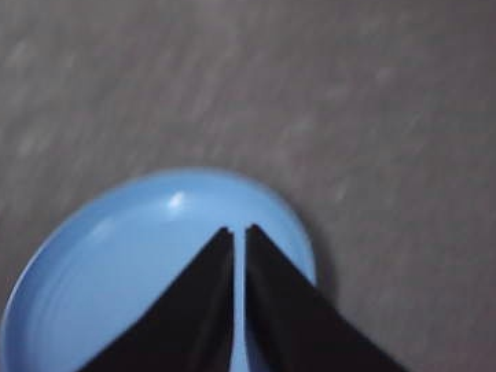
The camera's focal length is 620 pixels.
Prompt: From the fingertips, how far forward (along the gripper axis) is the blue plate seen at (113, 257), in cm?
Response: 26.2 centimeters.

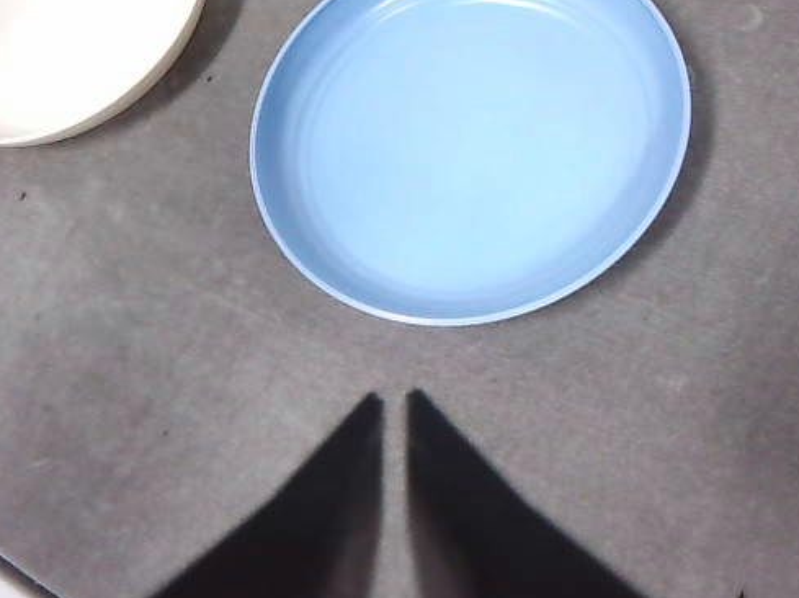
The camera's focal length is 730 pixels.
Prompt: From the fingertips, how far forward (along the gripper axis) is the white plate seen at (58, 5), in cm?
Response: 36.6 centimeters.

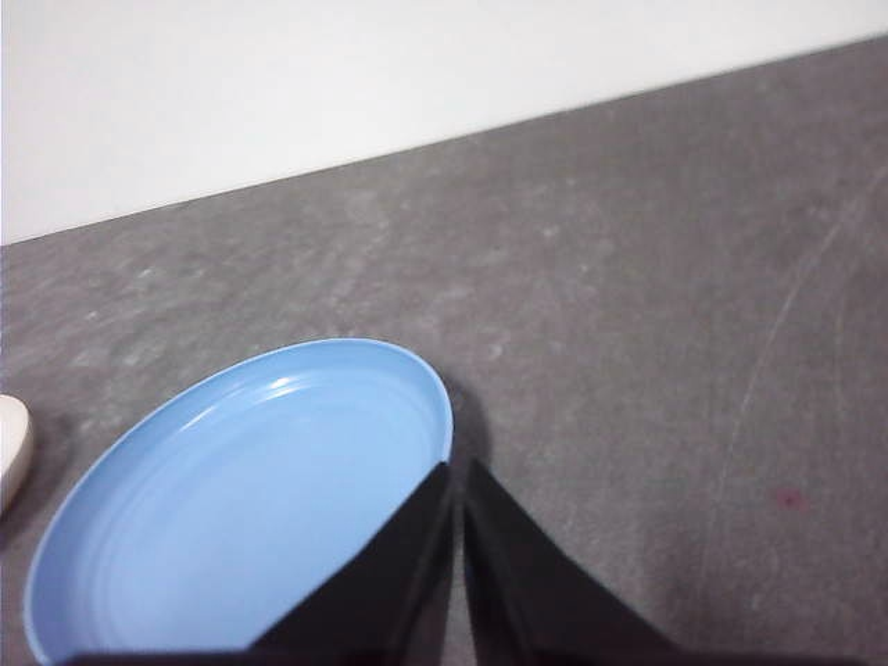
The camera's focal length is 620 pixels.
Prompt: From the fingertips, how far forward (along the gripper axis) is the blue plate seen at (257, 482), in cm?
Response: 16.0 centimeters.

